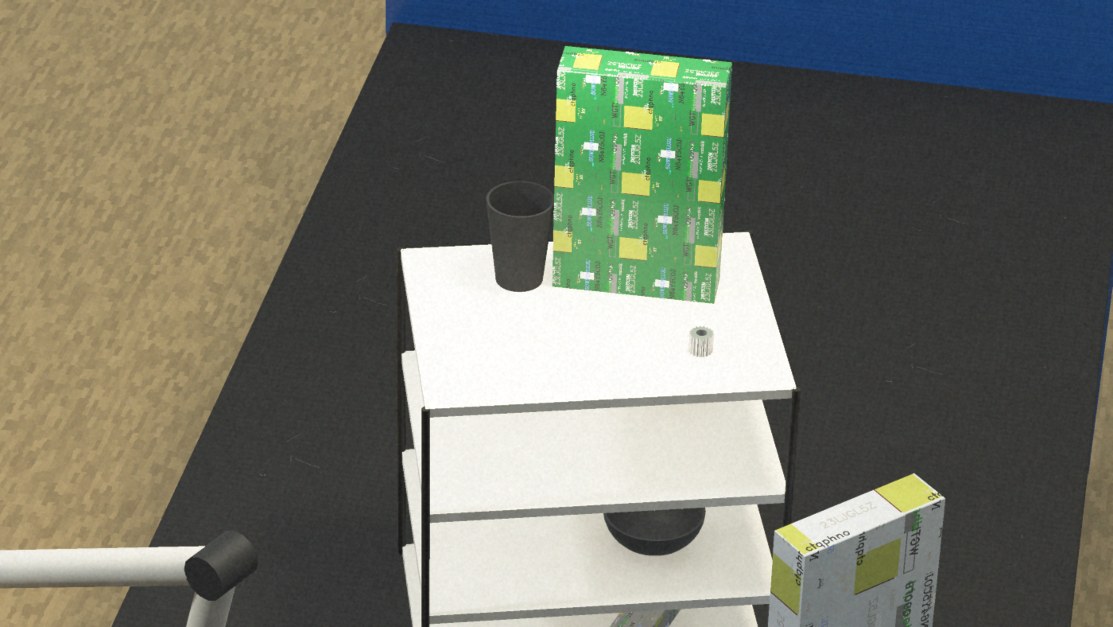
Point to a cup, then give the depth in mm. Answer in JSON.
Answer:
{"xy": [520, 233], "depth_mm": 3935}

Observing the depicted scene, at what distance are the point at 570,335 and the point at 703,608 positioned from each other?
1.504 feet

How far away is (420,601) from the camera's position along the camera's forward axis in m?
4.205

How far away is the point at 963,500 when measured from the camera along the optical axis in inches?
173.63

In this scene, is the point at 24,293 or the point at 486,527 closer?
the point at 486,527

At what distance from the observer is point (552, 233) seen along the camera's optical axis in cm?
489.4

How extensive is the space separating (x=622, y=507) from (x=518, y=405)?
7.29 inches

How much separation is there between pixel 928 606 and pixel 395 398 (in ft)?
2.838

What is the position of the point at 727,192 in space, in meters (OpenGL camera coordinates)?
(0.239, 0.168, -4.989)

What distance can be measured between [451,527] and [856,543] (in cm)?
49.5

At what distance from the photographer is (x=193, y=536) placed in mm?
4319

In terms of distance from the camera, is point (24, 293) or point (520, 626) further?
point (24, 293)

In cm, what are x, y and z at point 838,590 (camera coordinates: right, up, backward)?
(30.7, -30.2, -389.8)

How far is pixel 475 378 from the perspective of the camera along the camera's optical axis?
3.850 m

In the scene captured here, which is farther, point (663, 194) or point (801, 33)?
point (801, 33)

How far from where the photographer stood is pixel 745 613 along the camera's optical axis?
165.33 inches

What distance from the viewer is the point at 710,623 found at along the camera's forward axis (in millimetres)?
4183

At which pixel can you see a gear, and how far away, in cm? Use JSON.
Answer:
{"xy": [701, 341], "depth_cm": 387.9}

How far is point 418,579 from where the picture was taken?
4240 mm
